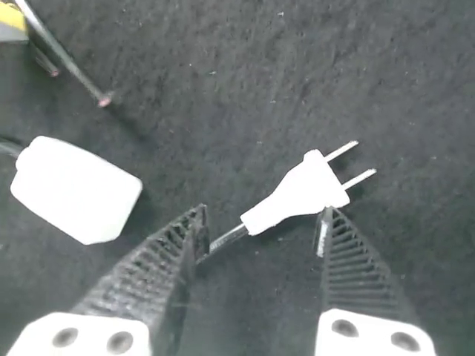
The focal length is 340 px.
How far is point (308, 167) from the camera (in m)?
0.13
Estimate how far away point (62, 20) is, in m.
0.16
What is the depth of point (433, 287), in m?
0.13
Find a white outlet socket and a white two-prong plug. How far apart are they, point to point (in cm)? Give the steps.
White outlet socket: pixel (73, 189), depth ≈ 14.0 cm
White two-prong plug: pixel (296, 193), depth ≈ 13.3 cm
Offset in the image plane ≈ 9.1 cm
Depth offset = 14.0 − 13.3 = 0.7 cm
Straight-line distance = √(offset in the image plane² + depth offset²) = √(9.1² + 0.7²) = 9.1 cm
